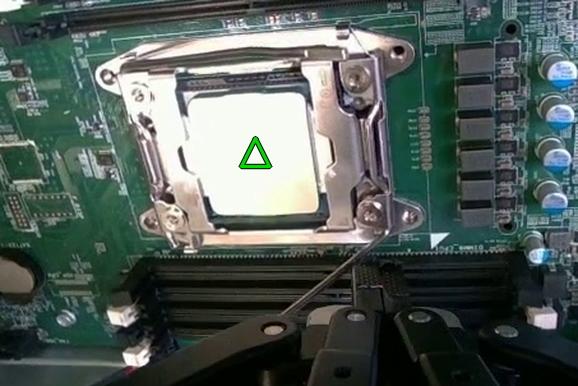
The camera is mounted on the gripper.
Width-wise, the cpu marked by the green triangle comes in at 4.4 centimetres.
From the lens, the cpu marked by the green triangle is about 16.1 centimetres away.
